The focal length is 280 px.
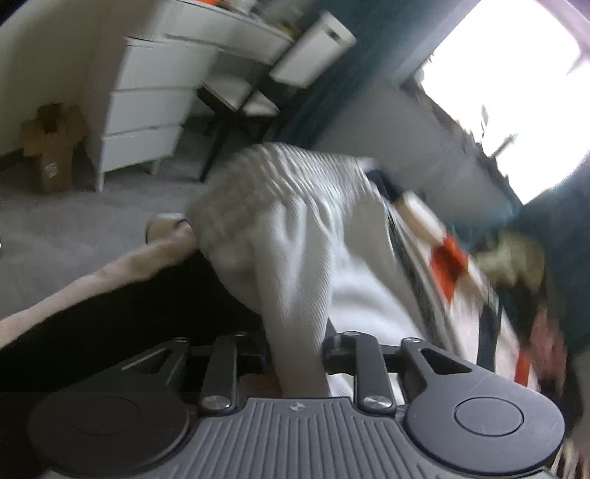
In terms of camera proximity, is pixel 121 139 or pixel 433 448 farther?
pixel 121 139

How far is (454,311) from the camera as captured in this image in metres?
0.434

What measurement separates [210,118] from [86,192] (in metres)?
1.018

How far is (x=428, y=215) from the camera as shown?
54.2cm

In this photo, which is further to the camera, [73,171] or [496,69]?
[496,69]

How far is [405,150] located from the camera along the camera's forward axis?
4.935 feet

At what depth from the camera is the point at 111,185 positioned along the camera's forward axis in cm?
96.3

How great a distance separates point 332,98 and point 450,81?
79.5 cm

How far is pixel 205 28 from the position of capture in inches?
25.30

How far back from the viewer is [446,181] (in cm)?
145.2

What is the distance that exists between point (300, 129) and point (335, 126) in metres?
0.232

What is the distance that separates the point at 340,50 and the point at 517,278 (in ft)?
4.632

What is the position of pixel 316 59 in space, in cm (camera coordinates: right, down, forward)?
(8.3, -85.6, 98.2)

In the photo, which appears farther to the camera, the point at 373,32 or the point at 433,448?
the point at 373,32

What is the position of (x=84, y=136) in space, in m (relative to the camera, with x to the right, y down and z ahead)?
(-0.839, -0.471, 0.772)

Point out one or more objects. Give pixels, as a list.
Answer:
- white garment (295, 228)

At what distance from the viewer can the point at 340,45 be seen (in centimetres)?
96.7

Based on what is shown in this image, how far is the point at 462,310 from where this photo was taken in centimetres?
45.5
